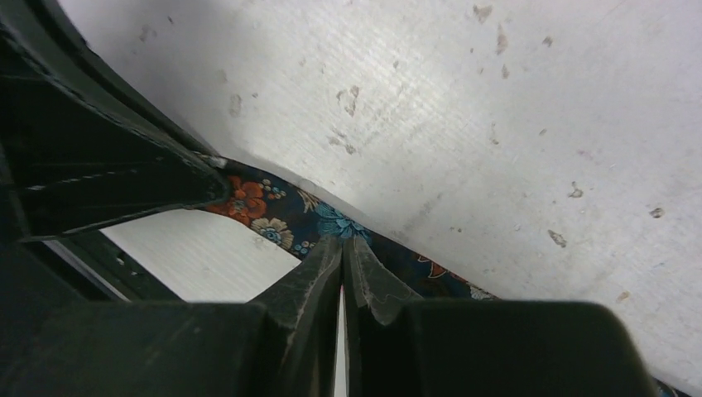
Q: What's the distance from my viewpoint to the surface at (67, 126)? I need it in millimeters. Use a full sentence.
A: The distance between the lens and the surface at (67, 126) is 130 millimetres.
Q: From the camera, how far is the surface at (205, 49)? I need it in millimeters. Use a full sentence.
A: The surface at (205, 49) is at a depth of 186 millimetres.
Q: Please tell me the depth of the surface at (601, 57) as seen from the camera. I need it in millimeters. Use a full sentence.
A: From where the picture was taken, the surface at (601, 57) is about 161 millimetres away.
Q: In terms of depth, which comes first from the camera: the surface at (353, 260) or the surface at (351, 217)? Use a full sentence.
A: In this photo, of the surface at (353, 260) and the surface at (351, 217), the one closer to the camera is the surface at (353, 260).
